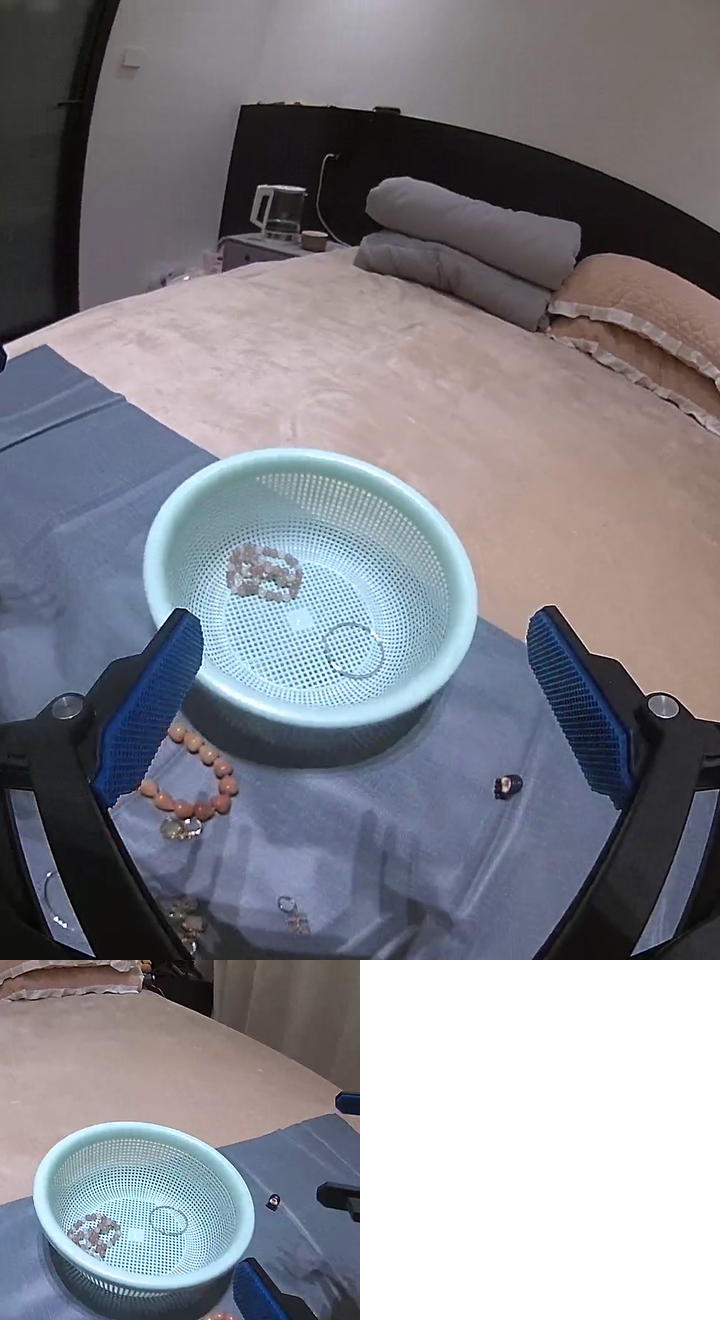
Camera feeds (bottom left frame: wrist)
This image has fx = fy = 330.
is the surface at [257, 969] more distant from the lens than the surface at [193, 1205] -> yes
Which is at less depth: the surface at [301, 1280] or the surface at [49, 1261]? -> the surface at [49, 1261]
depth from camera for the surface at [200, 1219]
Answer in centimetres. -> 37.3 centimeters
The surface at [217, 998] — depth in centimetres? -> 168.1 centimeters
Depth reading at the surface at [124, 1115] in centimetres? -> 52.9 centimeters
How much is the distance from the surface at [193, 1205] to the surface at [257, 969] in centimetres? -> 145.2 centimeters
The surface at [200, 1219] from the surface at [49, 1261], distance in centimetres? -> 17.3 centimeters
